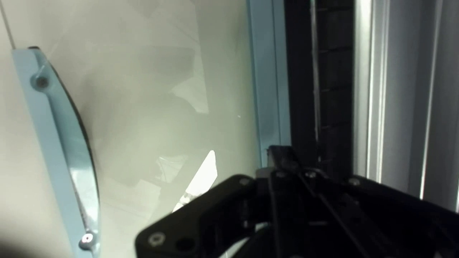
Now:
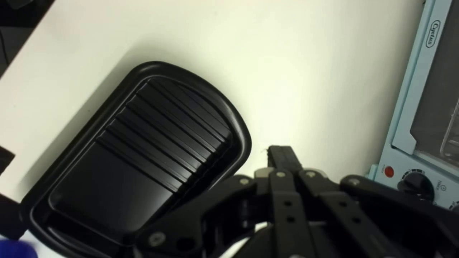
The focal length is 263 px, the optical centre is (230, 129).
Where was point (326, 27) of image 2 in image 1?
[168, 119]
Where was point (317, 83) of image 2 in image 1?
[178, 190]
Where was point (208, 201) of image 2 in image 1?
on the gripper
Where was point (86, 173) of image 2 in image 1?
out of view
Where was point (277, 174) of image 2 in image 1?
on the gripper
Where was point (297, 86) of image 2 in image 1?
[150, 202]
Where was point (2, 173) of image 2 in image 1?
out of view
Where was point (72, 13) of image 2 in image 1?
out of view
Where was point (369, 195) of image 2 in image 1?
on the gripper
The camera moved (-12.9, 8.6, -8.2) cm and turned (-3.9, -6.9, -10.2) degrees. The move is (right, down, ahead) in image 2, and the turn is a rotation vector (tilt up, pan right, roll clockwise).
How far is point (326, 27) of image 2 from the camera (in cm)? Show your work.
Match in image 1: (168, 119)
Lens distortion: small
Without the rotation = (168, 119) rotated by (3.9, 6.9, 10.2) degrees = (205, 94)
Shift in x = 205 - 326 = -121 px
Pixels from centre = 205 - 230 = -25 px
Depth = (focal length * move right - pixels from centre * move ahead) / shift = (263 * (-12.9) - (-25) * (-8.2)) / (-121) = (-3392.7 - 205) / (-121) = -3597.7 / (-121) = 29.7 cm
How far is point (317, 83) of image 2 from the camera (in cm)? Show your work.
Match in image 1: (178, 190)
Lens distortion: small
Without the rotation = (178, 190) rotated by (3.9, 6.9, 10.2) degrees = (203, 163)
Shift in x = 203 - 317 = -114 px
Pixels from centre = 203 - 230 = -27 px
Depth = (focal length * move right - pixels from centre * move ahead) / shift = (263 * (-12.9) - (-27) * (-8.2)) / (-114) = (-3392.7 - 221.4) / (-114) = -3614.1 / (-114) = 31.7 cm
